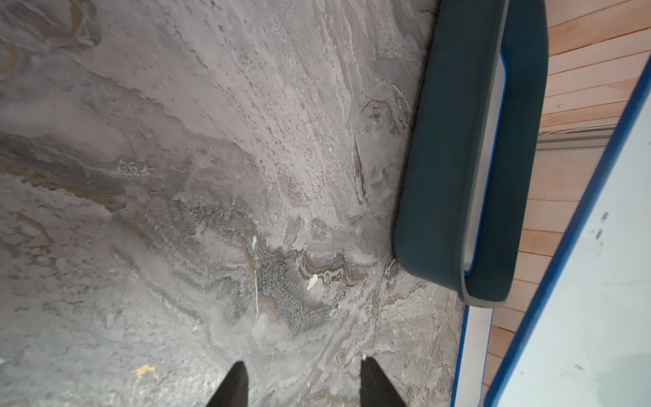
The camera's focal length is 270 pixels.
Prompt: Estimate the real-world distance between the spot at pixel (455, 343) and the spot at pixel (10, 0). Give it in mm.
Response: 576 millimetres.

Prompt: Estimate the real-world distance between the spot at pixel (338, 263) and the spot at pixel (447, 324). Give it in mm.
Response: 302 millimetres.

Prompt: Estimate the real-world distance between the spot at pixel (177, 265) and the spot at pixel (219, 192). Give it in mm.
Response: 40 millimetres.

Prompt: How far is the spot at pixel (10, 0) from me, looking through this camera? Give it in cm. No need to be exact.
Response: 8 centimetres.

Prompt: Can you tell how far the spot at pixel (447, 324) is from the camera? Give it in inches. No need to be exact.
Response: 17 inches.

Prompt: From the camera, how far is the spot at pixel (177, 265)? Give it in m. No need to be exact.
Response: 0.13 metres.

